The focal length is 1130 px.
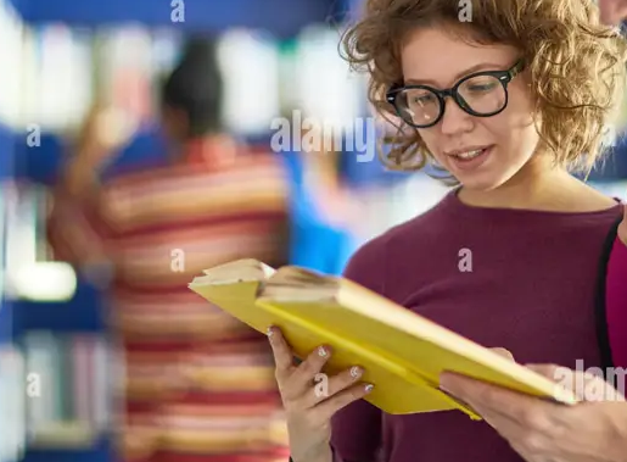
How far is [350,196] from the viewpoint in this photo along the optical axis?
346 cm

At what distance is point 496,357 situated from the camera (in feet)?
3.03

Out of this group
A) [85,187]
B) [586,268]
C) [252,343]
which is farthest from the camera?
[85,187]

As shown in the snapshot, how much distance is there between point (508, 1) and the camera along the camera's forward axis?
4.48 ft

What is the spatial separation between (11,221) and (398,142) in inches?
82.1

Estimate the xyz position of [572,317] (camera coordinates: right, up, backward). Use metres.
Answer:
(0.29, -0.10, -1.28)

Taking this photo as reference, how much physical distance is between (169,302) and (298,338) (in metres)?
1.28

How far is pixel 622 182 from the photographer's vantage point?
11.9ft

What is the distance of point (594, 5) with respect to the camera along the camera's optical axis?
1.52 metres

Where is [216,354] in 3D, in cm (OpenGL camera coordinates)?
(-19, -24, -226)

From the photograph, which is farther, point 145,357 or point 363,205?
point 363,205

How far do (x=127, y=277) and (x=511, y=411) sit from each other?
5.02ft

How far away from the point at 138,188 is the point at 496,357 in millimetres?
1536

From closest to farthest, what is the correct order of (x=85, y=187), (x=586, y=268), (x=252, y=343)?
(x=586, y=268) → (x=252, y=343) → (x=85, y=187)

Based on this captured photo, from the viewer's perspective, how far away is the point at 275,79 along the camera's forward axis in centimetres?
354

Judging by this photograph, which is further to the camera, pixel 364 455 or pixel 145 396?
pixel 145 396

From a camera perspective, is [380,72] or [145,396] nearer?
[380,72]

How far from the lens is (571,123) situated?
1395 millimetres

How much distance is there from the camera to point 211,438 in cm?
227

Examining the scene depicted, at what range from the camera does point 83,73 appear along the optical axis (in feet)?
11.6

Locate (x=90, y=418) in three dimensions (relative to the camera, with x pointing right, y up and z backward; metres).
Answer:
(-0.69, -0.58, -3.55)

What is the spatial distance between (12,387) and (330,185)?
1144 mm

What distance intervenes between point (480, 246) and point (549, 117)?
0.60 feet
